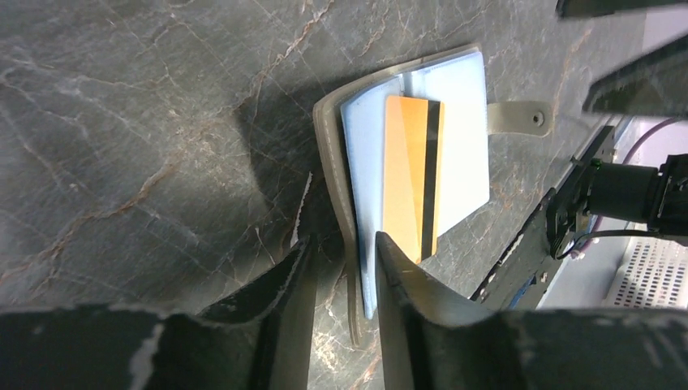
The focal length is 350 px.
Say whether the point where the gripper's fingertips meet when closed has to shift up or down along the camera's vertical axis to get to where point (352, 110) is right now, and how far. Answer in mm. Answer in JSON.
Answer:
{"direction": "up", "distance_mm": 53}

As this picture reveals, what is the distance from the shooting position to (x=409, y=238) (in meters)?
0.18

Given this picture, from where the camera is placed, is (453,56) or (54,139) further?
(453,56)

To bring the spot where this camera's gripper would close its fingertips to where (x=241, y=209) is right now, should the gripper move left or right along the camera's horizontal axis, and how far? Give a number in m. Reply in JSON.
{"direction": "left", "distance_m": 0.039}

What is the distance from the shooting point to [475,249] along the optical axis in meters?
0.27

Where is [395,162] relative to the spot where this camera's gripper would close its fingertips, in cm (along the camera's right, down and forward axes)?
(2.4, -3.4, 1.6)

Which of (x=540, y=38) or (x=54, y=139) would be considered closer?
(x=54, y=139)

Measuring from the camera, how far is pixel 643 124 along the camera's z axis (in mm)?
601

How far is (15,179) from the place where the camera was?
88 mm

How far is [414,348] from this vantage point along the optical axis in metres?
0.07

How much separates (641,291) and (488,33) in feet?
2.12

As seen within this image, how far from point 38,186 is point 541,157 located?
0.35m

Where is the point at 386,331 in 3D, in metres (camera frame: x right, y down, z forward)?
(0.012, 0.044, 0.114)

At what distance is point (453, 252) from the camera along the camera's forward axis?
0.25 m

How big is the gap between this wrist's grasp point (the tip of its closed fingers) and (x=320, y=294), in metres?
0.04

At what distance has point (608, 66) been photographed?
41.3 cm

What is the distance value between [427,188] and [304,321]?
0.345ft

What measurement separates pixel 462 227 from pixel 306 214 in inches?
5.39

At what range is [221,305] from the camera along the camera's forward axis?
0.08 metres

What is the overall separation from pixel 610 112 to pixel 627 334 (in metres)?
0.11

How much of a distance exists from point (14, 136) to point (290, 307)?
0.08 m

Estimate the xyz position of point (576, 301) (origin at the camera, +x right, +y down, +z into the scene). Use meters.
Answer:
(0.337, 0.157, 0.516)

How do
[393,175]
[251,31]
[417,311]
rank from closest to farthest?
[417,311] → [251,31] → [393,175]

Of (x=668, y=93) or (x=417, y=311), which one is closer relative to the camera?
(x=417, y=311)

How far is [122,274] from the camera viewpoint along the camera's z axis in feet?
0.36

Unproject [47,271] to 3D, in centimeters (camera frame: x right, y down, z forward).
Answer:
(-8.4, 2.1, 9.6)

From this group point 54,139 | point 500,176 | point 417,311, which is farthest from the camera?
point 500,176
